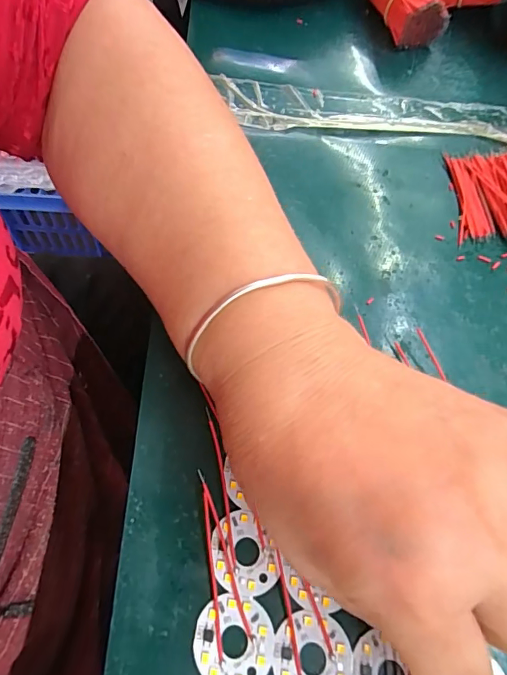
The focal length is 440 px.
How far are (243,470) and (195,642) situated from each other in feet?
0.25

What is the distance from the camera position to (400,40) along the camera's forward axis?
32.4 centimetres

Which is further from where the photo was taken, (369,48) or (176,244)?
(369,48)

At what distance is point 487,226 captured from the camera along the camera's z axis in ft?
0.90

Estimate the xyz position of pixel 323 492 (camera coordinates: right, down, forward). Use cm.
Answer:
(2.0, 4.4, 13.8)

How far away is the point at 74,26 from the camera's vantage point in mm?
186

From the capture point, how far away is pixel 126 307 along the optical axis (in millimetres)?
337

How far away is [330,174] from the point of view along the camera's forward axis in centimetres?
27.6

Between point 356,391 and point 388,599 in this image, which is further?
point 356,391

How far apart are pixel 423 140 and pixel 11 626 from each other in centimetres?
38.4

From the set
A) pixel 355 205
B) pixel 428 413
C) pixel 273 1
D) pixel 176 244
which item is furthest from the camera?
pixel 273 1

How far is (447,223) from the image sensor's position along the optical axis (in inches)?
10.88

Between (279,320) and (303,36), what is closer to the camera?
(279,320)

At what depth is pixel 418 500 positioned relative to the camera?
0.13m

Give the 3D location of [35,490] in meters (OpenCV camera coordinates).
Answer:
(-0.132, 0.090, 0.264)

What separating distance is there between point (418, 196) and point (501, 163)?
0.06m

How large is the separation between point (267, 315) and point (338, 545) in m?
0.08

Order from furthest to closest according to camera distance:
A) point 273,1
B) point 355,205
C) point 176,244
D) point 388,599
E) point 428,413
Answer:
1. point 273,1
2. point 355,205
3. point 176,244
4. point 428,413
5. point 388,599

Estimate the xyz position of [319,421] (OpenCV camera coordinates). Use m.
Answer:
(0.021, 0.026, 0.151)

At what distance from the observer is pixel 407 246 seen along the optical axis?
266 mm

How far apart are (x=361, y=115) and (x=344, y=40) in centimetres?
8.3

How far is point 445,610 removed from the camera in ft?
0.42

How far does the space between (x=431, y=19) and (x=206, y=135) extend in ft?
0.80
